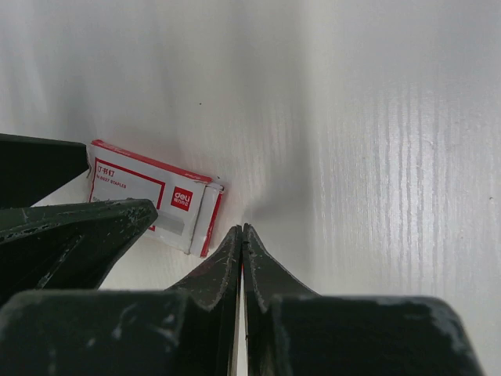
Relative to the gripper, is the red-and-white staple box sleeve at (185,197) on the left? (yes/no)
Yes.
